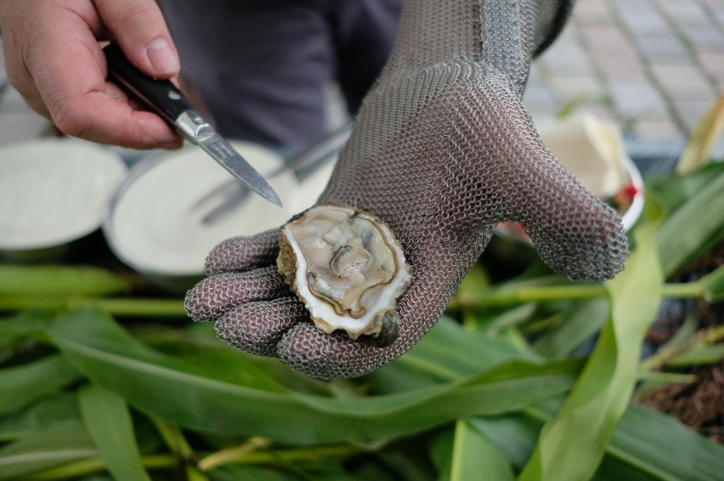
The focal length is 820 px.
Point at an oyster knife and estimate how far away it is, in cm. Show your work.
Pixel: (184, 120)
Opposite edges: (103, 50), (281, 205)
Apparent size = √((281 − 103)² + (205 − 50)²) = 236 px
Actual size ≈ 15.9 cm
Distance = focal length × actual size ÷ apparent size = 820 × 15.9 ÷ 236 = 55.2 cm
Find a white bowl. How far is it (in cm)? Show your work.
Pixel: (175, 218)
Opposite edges: (107, 239), (292, 174)
Apparent size = √((292 − 107)² + (239 − 174)²) = 196 px
Actual size ≈ 18.8 cm
Distance = focal length × actual size ÷ apparent size = 820 × 18.8 ÷ 196 = 78.7 cm
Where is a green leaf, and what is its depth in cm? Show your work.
Pixel: (286, 408)
Opposite edges: (53, 340), (562, 391)
Apparent size = √((562 − 53)² + (391 − 340)²) = 512 px
Actual size ≈ 37.3 cm
Distance = focal length × actual size ÷ apparent size = 820 × 37.3 ÷ 512 = 59.7 cm
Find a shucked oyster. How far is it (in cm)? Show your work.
Pixel: (345, 271)
Opposite edges: (301, 215), (396, 336)
Apparent size = √((396 − 301)² + (336 − 215)²) = 154 px
Actual size ≈ 9.6 cm
Distance = focal length × actual size ÷ apparent size = 820 × 9.6 ÷ 154 = 51.1 cm
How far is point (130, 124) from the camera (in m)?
0.56
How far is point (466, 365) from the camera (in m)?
0.65
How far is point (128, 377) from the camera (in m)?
0.61
